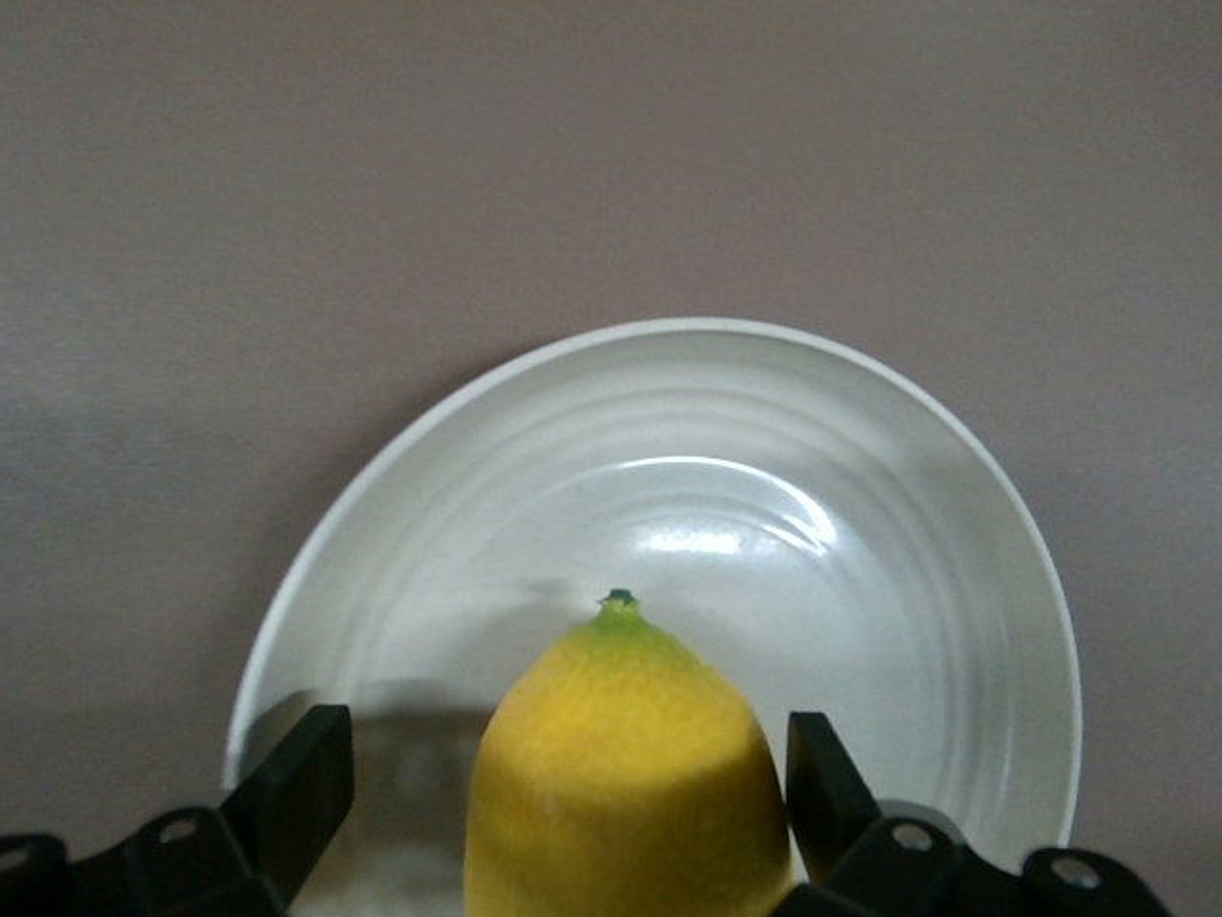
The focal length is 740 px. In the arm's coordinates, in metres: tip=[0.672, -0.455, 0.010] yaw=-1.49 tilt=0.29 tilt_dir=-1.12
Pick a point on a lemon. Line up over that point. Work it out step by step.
Lemon: at (627, 784)
Spot straight below the gripper: (570, 746)
Offset right in the image ≈ 0.002 m
Offset up in the image ≈ 0.009 m (measured in the arm's xy plane; from this camera angle, the point appears below the landing spot)
Image right, in the arm's axes = (cos(yaw), sin(yaw)) = (cos(-1.49), sin(-1.49)) = (0.081, -0.997)
Image up, in the arm's axes = (-sin(yaw), cos(yaw)) = (0.997, 0.081)
Move = offset right × image right + offset up × image up = 0.002 × (0.081, -0.997) + 0.009 × (0.997, 0.081) = (0.009, -0.001) m
Target = tip + move = (0.672, -0.455) + (0.009, -0.001) = (0.681, -0.456) m
Length of the move = √(0.009² + (-0.001)²) = 0.009 m
Lined up before moving (within 0.02 m)? 0.009 < 0.02, so yes
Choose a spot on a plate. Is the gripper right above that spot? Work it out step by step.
Plate: at (841, 572)
Spot straight below the gripper: (570, 746)
Offset right in the image ≈ 0.069 m
Offset up in the image ≈ 0.036 m
Image right, in the arm's axes = (cos(yaw), sin(yaw)) = (cos(-1.49), sin(-1.49)) = (0.081, -0.997)
Image up, in the arm's axes = (-sin(yaw), cos(yaw)) = (0.997, 0.081)
Move = offset right × image right + offset up × image up = 0.069 × (0.081, -0.997) + 0.036 × (0.997, 0.081) = (0.041, -0.066) m
Target = tip + move = (0.672, -0.455) + (0.041, -0.066) = (0.713, -0.521) m
Length of the move = √(0.041² + (-0.066)²) = 0.078 m
Lined up (within 0.02 m)? 0.078 ≥ 0.02, so no
